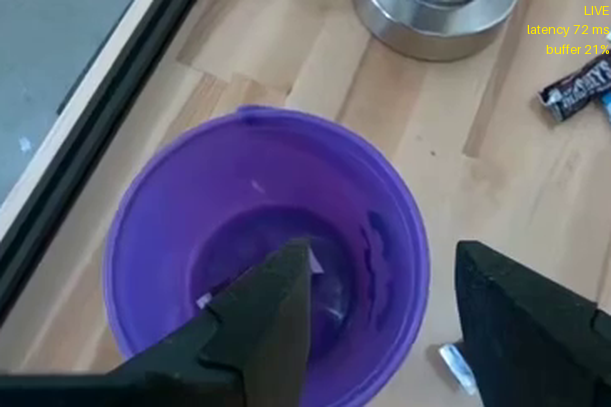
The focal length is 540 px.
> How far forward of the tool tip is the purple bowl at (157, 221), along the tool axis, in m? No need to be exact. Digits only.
0.16
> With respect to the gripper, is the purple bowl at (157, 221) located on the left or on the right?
left
